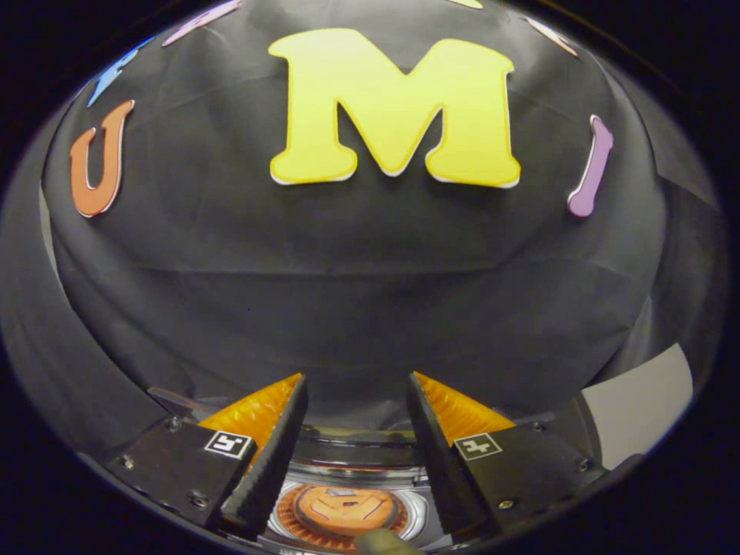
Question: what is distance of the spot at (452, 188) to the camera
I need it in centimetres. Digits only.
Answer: 32.8

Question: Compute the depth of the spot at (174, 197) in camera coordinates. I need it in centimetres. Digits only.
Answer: 29.8

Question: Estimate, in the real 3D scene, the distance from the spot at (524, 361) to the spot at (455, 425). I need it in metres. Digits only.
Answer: 0.731

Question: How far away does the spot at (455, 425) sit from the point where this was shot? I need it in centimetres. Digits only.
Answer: 8.2

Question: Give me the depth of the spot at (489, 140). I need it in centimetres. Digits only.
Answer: 27.1

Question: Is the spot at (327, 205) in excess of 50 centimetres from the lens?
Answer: no

